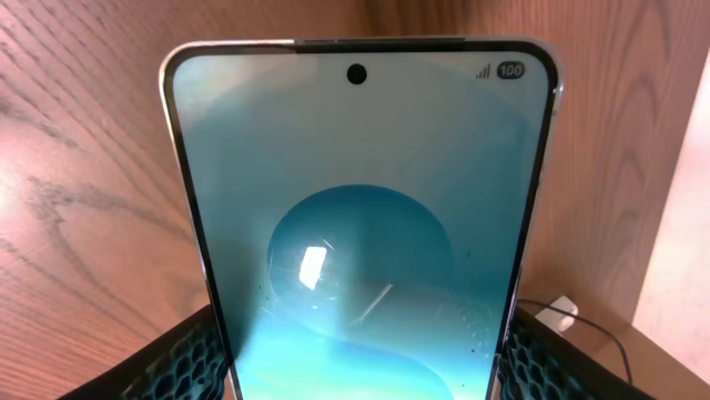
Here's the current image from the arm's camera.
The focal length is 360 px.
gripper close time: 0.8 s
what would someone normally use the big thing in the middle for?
making calls and using apps
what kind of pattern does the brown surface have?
it has a wood grain pattern with darker streaks.
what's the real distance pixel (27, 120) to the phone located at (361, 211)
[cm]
about 20.5 cm
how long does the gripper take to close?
0.8 s
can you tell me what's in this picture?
a phone with a blue wallpaper is held between two black textured gripper fingers above a brown wooden surface, with a small white object and a dark cable off to the right.
